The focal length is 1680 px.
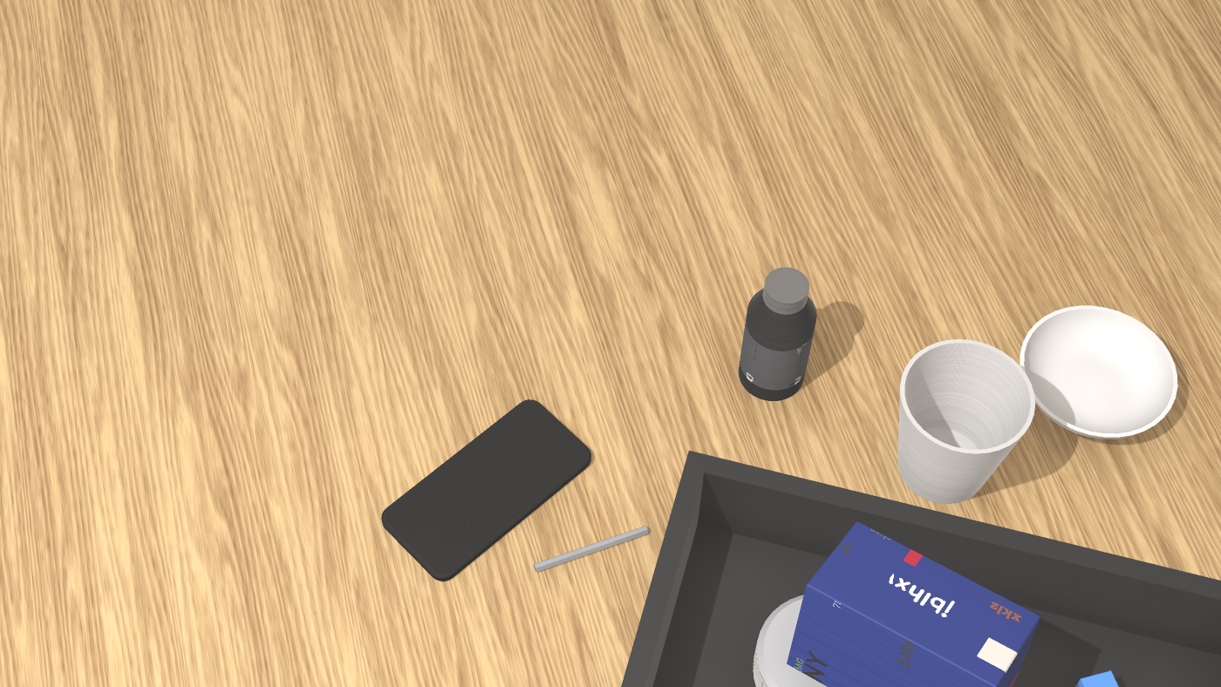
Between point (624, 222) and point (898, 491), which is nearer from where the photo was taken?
point (898, 491)

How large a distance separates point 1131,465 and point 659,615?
14.79 inches

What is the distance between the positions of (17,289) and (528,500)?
0.422 metres

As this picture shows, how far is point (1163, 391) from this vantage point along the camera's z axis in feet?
3.907

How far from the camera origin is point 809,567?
1.127 metres

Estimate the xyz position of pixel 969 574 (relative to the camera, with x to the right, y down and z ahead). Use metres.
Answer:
(0.234, 0.150, 1.098)

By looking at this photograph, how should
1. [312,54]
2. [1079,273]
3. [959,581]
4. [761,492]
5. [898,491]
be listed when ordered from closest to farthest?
[959,581] → [761,492] → [898,491] → [1079,273] → [312,54]

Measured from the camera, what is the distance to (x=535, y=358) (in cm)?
121.9

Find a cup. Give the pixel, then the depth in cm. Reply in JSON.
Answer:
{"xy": [959, 414], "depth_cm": 117.3}

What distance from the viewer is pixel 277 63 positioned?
1.374 m

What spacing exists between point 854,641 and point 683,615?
153 mm

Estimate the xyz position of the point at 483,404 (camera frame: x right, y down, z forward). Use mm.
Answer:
(-90, 44, 1197)

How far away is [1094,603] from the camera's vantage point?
108.6 cm

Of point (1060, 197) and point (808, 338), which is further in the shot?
point (1060, 197)

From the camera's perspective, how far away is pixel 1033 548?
41.62 inches

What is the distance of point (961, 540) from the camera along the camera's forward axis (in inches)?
41.95

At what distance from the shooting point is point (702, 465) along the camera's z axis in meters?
1.086

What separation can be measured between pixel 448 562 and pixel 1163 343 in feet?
1.739
